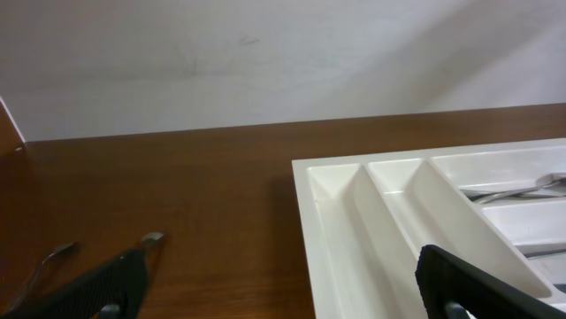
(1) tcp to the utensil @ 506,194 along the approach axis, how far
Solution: 23.9 centimetres or so.
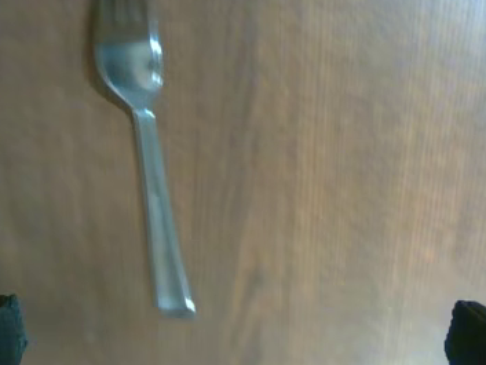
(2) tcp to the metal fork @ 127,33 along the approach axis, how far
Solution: 13.7 centimetres or so.
